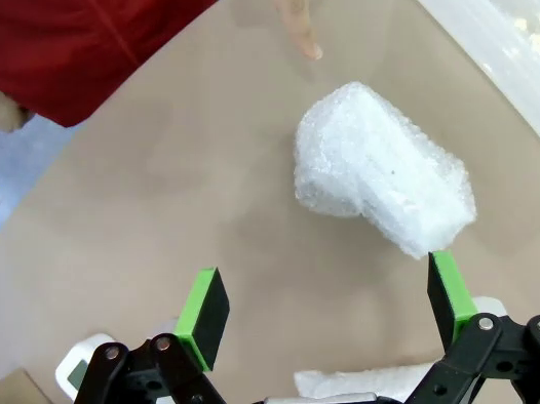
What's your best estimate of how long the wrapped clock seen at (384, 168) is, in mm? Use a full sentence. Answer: Along its longest axis, the wrapped clock seen at (384, 168) measures 148 mm.
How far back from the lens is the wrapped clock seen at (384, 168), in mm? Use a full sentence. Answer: The wrapped clock seen at (384, 168) lies at roughly 262 mm from the camera.
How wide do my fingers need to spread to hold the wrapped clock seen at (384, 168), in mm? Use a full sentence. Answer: The width across the wrapped clock seen at (384, 168) works out to 86 mm.
